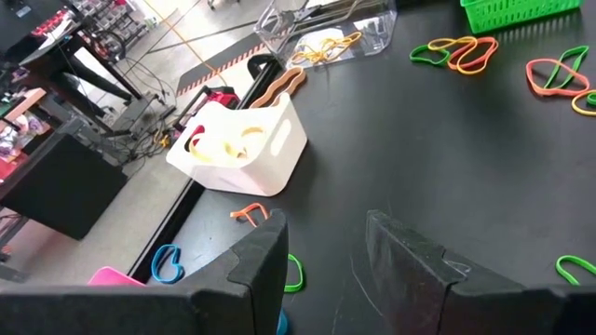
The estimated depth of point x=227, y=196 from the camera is 482 millimetres.
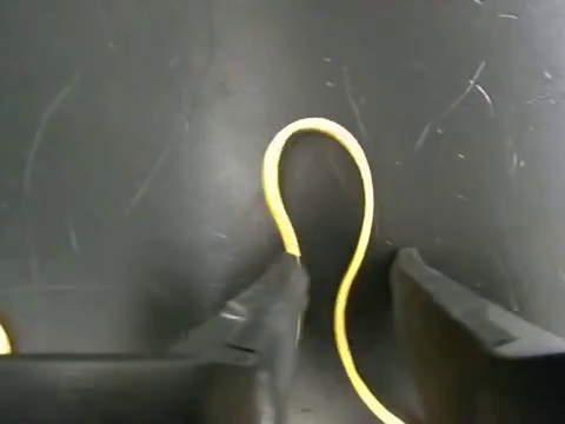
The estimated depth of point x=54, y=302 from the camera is 99 millimetres.
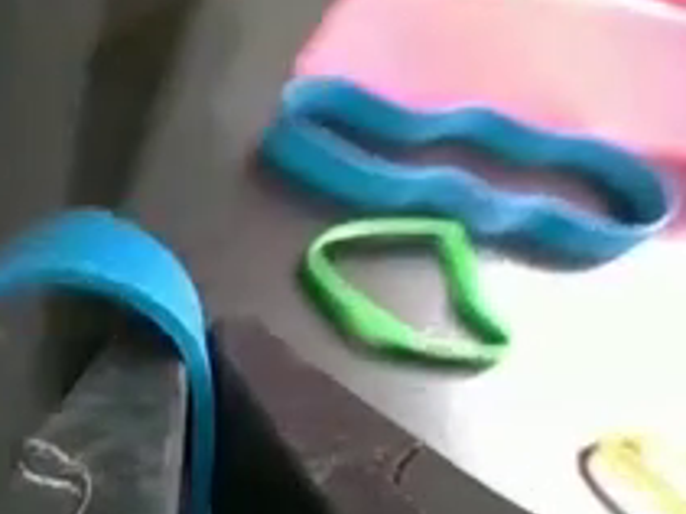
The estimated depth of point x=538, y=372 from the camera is 333 millimetres.
